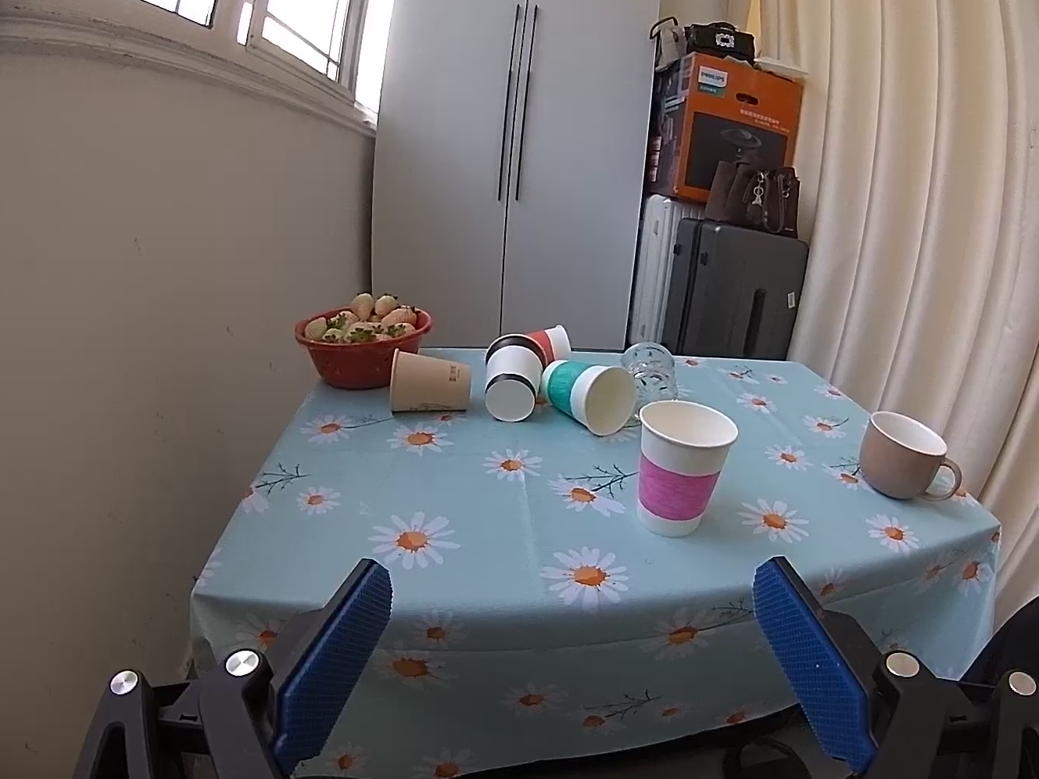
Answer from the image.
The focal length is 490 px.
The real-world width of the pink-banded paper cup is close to 2.5 inches.
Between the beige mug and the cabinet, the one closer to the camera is the beige mug.
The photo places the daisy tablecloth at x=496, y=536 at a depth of 14.0 inches.
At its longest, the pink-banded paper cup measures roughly 4.2 inches.
